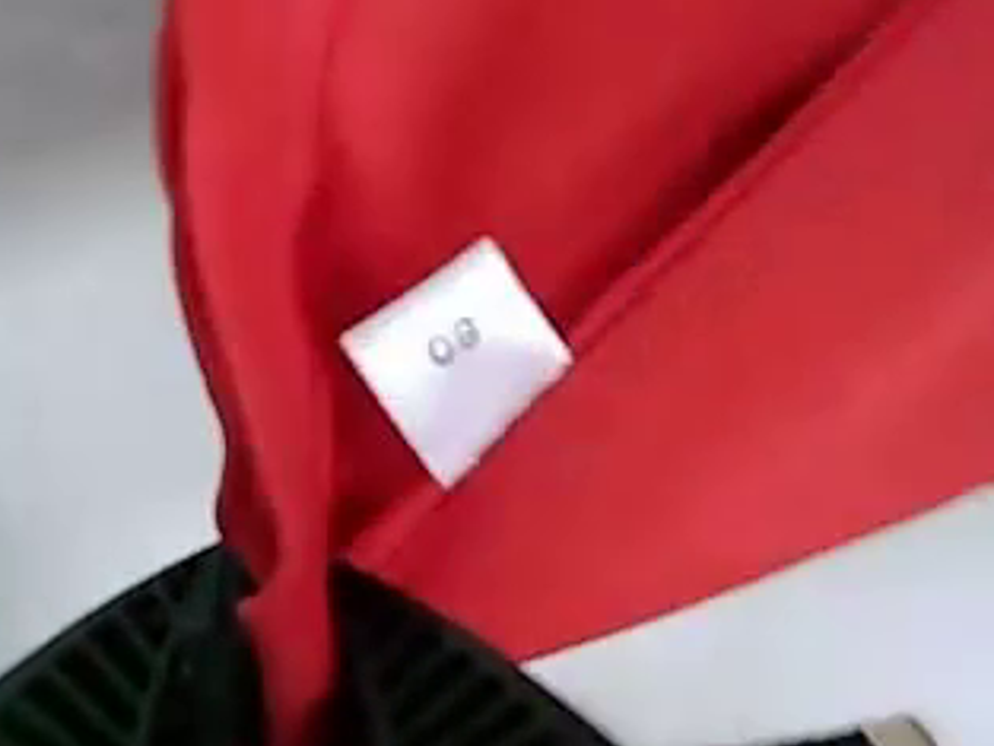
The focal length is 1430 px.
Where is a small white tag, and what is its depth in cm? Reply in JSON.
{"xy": [462, 353], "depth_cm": 16.5}
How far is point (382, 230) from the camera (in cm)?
16.0
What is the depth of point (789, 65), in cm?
16.1
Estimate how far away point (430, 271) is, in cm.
16.4
